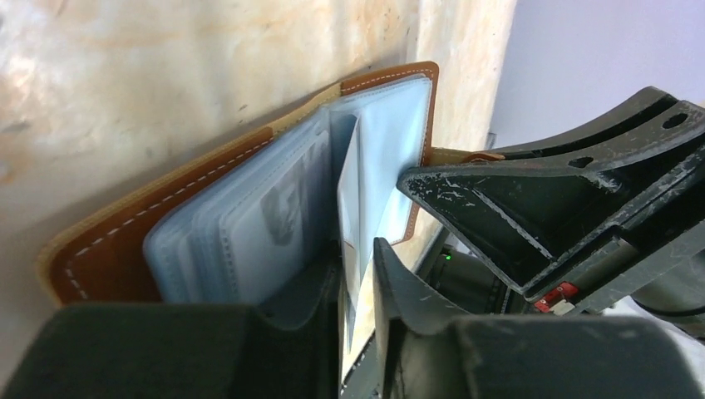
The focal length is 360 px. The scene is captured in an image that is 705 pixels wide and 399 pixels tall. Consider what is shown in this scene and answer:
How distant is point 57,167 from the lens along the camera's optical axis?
0.199ft

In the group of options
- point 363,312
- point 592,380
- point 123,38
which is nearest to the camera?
point 592,380

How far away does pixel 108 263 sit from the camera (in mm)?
68

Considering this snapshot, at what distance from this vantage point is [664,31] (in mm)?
431

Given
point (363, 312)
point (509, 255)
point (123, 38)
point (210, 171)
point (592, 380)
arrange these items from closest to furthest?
point (592, 380)
point (123, 38)
point (210, 171)
point (509, 255)
point (363, 312)

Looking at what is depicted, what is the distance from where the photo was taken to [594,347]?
3.1 centimetres

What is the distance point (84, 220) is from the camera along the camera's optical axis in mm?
66

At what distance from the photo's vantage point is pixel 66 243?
0.205 feet

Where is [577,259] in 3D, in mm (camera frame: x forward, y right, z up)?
(156, 96, -26)

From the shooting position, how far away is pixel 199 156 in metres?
0.086

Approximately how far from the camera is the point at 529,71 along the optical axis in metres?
0.518

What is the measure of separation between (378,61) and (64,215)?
12.7 cm

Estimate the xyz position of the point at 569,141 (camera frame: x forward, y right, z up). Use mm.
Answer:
(169, 100, 27)

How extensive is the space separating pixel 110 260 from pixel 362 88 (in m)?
0.103

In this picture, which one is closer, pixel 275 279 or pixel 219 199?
pixel 219 199

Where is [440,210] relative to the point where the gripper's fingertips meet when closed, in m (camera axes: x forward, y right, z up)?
(0.034, 0.042, 0.014)

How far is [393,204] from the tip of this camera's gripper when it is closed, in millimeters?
46

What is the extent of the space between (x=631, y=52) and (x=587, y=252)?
446 mm

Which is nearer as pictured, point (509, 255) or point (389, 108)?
point (389, 108)

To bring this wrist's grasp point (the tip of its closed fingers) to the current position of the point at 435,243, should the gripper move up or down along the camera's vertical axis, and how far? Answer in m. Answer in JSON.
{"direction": "down", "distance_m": 0.026}

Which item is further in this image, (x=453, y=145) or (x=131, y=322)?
(x=453, y=145)

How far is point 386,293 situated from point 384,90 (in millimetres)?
89

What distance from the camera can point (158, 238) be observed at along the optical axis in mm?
70

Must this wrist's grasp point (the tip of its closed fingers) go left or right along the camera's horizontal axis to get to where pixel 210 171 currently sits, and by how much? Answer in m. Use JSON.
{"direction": "left", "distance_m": 0.035}

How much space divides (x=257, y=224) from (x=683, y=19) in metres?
0.569

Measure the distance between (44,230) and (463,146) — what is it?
0.376 meters

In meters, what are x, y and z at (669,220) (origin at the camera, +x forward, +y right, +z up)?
(0.140, 0.123, -0.008)
